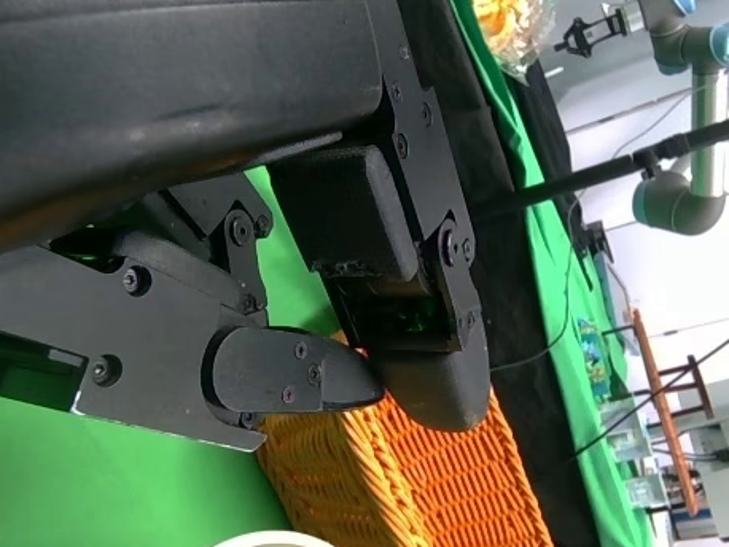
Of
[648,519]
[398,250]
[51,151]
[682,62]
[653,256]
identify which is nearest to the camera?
[51,151]

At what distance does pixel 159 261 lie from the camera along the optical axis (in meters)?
0.09

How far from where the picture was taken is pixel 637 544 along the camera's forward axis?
3.195ft

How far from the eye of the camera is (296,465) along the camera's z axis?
0.32 m

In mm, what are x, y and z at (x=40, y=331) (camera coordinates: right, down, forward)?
(-39, 7, 77)

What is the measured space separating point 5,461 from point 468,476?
330 mm

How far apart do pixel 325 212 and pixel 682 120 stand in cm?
195.4

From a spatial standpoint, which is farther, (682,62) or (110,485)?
(682,62)

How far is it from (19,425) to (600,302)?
134.9cm

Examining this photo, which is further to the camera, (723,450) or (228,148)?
(723,450)

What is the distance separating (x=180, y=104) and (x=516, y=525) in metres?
0.47

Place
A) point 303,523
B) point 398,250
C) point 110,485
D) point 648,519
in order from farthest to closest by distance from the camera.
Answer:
1. point 648,519
2. point 303,523
3. point 110,485
4. point 398,250

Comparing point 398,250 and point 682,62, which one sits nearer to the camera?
point 398,250

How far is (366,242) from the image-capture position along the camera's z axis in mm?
109

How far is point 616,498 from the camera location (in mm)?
964

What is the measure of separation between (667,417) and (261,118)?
1165 millimetres

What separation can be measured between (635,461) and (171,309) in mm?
1094

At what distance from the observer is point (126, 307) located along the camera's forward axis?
87 mm

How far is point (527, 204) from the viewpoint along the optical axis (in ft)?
2.74

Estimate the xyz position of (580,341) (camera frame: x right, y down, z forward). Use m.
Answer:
(0.351, 0.110, 0.992)

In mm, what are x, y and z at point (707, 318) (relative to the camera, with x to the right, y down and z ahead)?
(1127, 149, 1974)

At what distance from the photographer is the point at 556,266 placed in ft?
3.10

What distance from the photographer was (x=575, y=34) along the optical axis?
1.35 m
